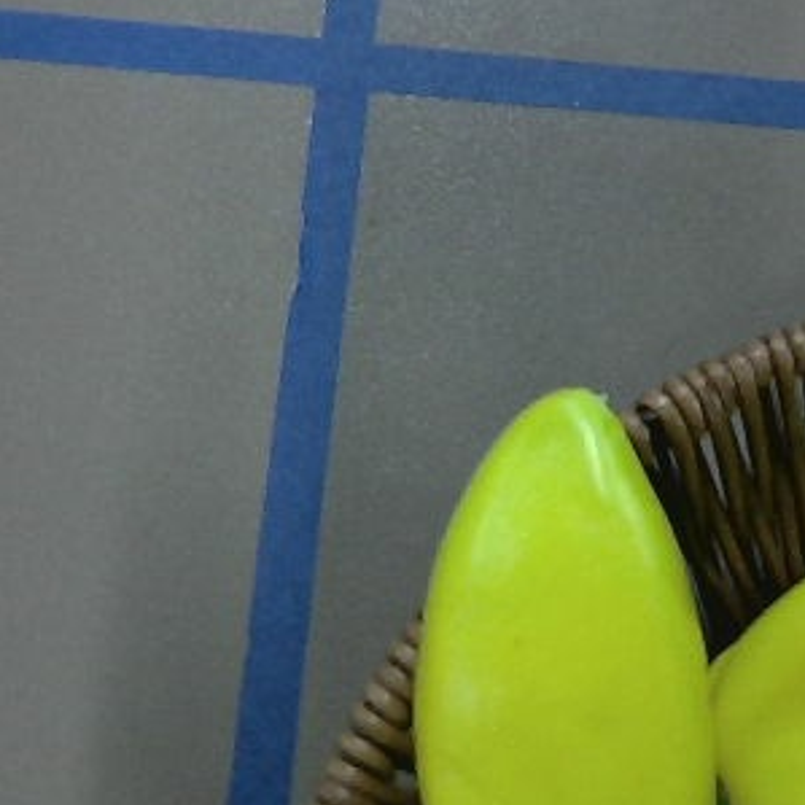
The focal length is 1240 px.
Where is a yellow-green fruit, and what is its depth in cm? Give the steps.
Pixel: (564, 682)
Edge pixels: (419, 747), (709, 726)
Span in the image = √((709 − 419)² + (747 − 726)²) = 291 px
True span ≈ 3.2 cm
Depth = focal length × true span / span in the image = 1240 × 3.2 / 291 = 13.6 cm
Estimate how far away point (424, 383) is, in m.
0.222
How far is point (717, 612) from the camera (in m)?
0.192
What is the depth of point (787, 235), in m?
0.232
